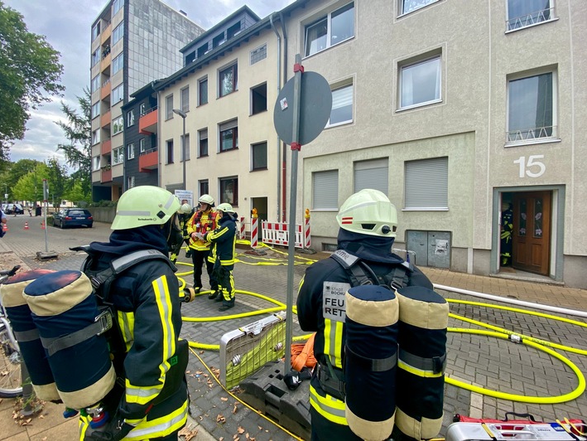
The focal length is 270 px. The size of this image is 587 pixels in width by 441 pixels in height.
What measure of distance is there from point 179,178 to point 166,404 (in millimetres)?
19276

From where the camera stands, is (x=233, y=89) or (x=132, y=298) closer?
(x=132, y=298)

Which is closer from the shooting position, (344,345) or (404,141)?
(344,345)

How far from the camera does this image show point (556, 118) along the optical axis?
23.7ft

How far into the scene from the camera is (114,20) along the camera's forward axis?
26910mm

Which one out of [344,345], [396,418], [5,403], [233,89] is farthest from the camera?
[233,89]

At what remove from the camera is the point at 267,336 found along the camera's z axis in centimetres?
307

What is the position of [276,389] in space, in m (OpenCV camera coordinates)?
(-0.16, 1.52, 2.45)

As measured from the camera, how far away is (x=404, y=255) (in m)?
8.60

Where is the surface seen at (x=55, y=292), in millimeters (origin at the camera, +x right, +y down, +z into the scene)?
(-957, 289, 1097)

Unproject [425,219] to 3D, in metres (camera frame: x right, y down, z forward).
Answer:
(4.35, -0.04, 8.98)

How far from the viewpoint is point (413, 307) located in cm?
116

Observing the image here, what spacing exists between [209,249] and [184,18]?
117 ft

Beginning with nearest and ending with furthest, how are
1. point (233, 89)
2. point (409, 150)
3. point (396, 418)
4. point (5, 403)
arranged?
point (396, 418)
point (5, 403)
point (409, 150)
point (233, 89)

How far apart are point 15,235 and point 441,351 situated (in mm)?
23463

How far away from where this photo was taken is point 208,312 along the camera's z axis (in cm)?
482

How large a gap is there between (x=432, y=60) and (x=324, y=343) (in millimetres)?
10684

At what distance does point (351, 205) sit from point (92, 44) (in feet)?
141

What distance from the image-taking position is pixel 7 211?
50.0 meters

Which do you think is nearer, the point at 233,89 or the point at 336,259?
the point at 336,259

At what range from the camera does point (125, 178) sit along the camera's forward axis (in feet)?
81.2

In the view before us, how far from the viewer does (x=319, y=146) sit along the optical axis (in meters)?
11.6

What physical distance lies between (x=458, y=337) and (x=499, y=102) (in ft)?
23.7
